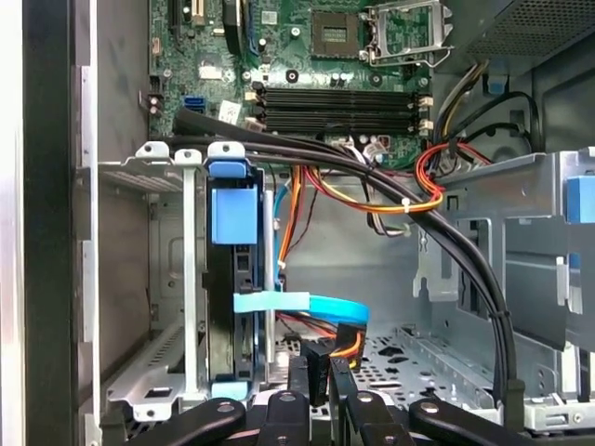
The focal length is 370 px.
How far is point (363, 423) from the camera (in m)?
0.09
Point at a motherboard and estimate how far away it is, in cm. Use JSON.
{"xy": [282, 67], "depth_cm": 31.7}
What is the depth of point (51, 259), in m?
0.15
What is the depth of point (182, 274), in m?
0.32
